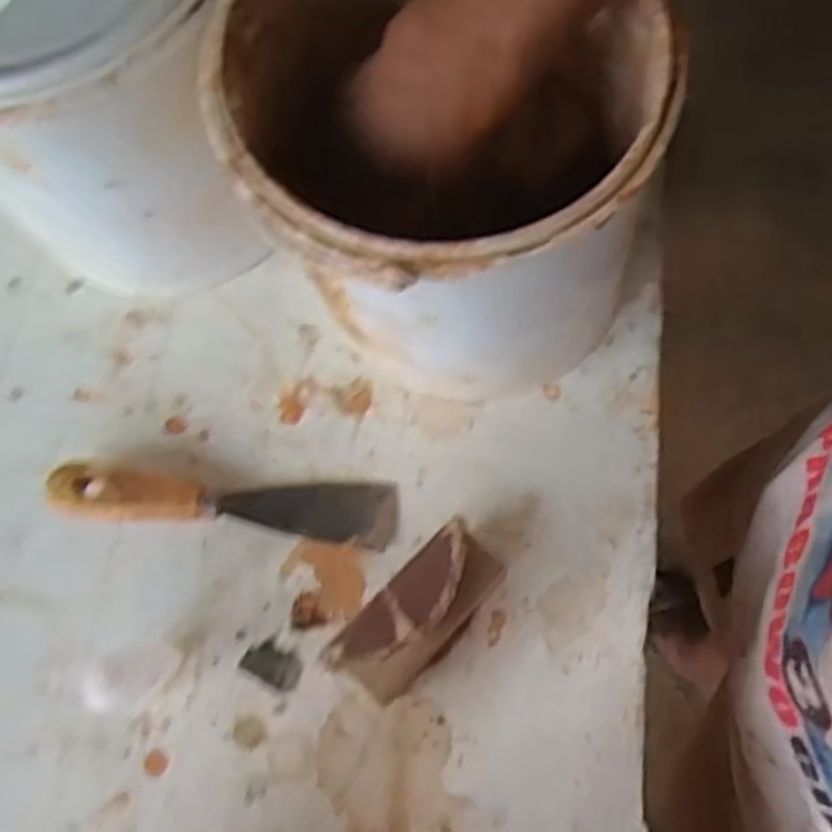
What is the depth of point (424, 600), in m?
0.41
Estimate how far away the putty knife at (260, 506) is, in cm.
45.2
